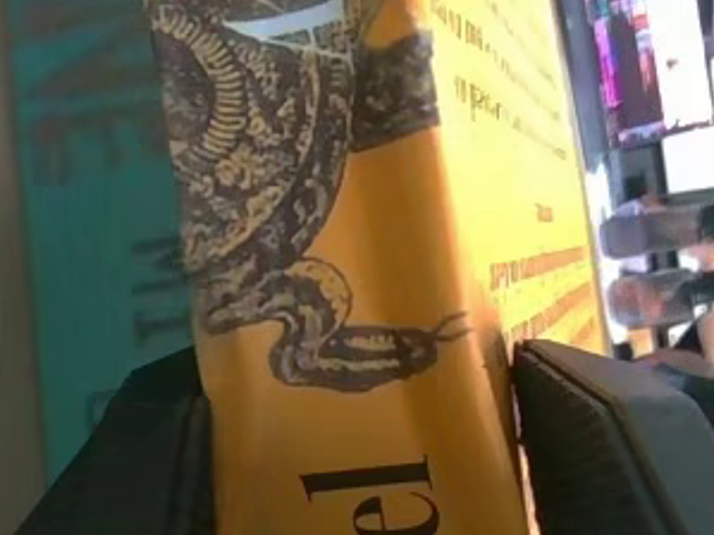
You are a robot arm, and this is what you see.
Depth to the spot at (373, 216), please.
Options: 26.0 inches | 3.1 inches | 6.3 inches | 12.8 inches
3.1 inches
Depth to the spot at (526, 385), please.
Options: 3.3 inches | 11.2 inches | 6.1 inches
3.3 inches
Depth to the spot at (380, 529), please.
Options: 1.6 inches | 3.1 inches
3.1 inches
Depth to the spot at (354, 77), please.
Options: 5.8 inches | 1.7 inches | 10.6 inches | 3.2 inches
3.2 inches
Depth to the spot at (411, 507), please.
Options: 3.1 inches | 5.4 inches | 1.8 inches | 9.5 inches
3.1 inches
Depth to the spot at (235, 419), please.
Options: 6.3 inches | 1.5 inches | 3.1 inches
3.1 inches
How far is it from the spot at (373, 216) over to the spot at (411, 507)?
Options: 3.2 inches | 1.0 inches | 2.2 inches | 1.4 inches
1.0 inches
